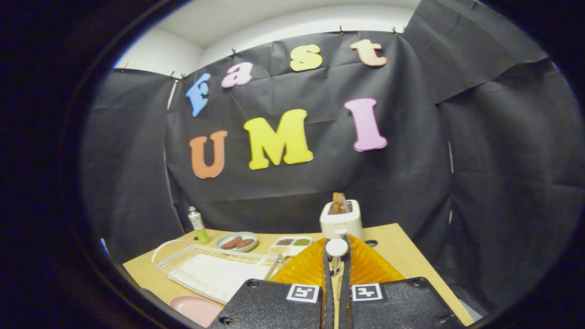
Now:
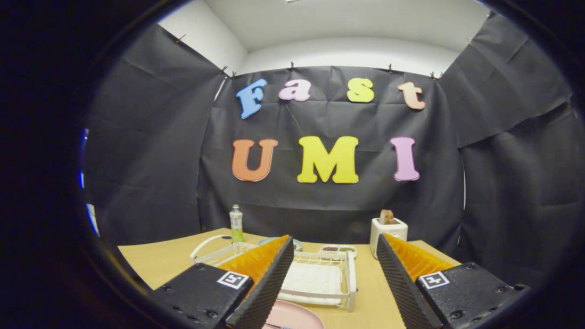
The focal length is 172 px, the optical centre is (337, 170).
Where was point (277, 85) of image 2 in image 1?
[221, 75]
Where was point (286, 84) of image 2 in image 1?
[228, 72]
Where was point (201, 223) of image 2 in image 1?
[184, 227]
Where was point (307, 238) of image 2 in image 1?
[271, 228]
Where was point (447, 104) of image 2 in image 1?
[416, 57]
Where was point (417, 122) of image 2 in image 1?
[378, 79]
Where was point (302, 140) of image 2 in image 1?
[247, 125]
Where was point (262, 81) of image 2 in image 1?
[206, 75]
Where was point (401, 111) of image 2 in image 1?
[356, 71]
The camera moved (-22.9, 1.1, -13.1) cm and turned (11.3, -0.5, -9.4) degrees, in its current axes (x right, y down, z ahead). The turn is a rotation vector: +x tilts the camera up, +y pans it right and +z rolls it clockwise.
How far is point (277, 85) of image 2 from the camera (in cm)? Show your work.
Match in image 1: (221, 75)
Lens distortion: too large to triangulate
Depth ~ 105.7 cm
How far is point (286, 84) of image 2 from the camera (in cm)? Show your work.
Match in image 1: (228, 72)
Lens distortion: too large to triangulate
Depth ~ 105.3 cm
